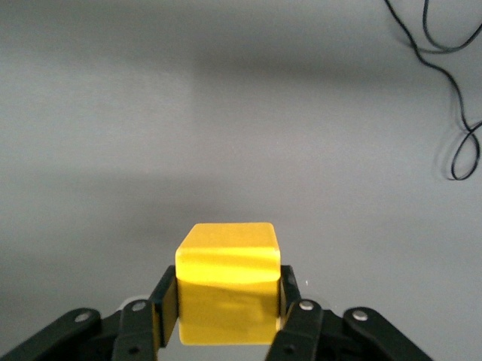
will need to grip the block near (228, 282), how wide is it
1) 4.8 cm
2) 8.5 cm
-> 1)
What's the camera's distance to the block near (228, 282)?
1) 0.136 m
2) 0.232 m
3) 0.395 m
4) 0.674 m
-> 1)
